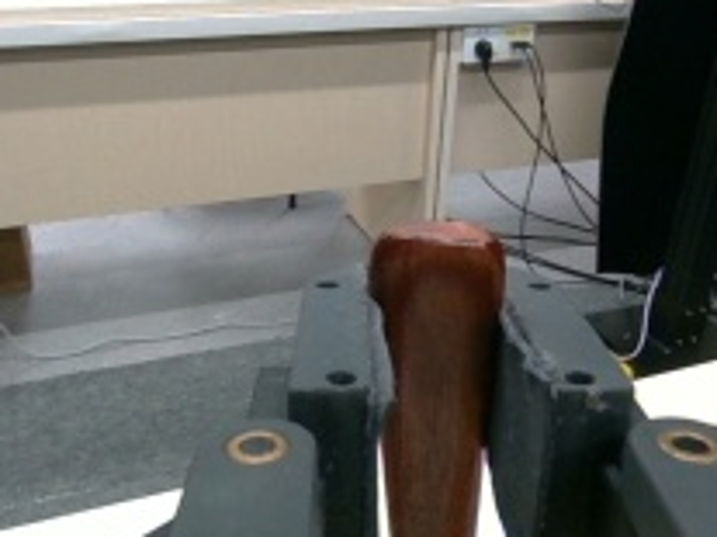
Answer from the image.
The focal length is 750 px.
Which is more close to camera, pixel <164, 91> or pixel <497, 102>? Pixel <164, 91>.
In the actual world, pixel <351, 233> is how far from pixel <497, 102>, in m? 0.69m.
What's the depth of pixel <566, 278> in this frame, in m? 2.02m.
Pixel <691, 382> and pixel <490, 19>: which is further from the camera? Pixel <490, 19>.
Please determine whether pixel <195, 157> is closer to the camera than pixel <351, 233>. Yes.
